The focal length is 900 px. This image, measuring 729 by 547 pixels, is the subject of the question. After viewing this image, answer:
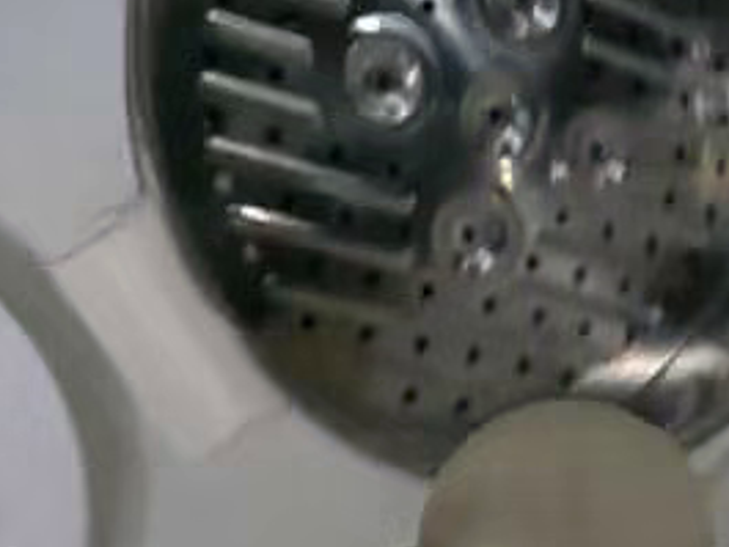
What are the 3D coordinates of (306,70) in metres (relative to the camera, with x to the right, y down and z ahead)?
(-0.020, -0.079, 0.370)

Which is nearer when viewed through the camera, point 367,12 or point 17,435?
point 367,12

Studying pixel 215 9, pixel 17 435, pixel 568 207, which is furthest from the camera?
pixel 17 435

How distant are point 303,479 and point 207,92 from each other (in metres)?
0.255

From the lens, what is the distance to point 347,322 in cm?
38.0

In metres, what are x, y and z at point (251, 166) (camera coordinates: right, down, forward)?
(-0.042, -0.041, 0.369)

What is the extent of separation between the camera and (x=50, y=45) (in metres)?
0.491

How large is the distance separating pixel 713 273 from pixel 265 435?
267 millimetres

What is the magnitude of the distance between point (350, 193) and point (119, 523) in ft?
0.829

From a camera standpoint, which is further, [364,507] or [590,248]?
[364,507]

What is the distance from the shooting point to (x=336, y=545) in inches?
21.27

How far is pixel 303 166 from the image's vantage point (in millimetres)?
372

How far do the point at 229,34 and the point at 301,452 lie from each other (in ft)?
0.843

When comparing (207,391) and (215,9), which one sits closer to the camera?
(215,9)

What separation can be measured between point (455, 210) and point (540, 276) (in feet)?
0.159

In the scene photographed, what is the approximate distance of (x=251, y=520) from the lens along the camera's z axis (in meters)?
0.528

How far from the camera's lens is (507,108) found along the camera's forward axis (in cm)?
38.7

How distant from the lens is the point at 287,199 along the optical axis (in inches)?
14.67

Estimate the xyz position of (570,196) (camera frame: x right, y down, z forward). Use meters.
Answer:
(0.092, -0.034, 0.396)

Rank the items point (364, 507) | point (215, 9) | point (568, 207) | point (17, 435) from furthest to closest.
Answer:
point (364, 507) → point (17, 435) → point (568, 207) → point (215, 9)

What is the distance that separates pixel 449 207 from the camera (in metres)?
0.386

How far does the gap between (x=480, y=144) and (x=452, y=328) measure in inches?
3.12

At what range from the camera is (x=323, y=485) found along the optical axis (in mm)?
535
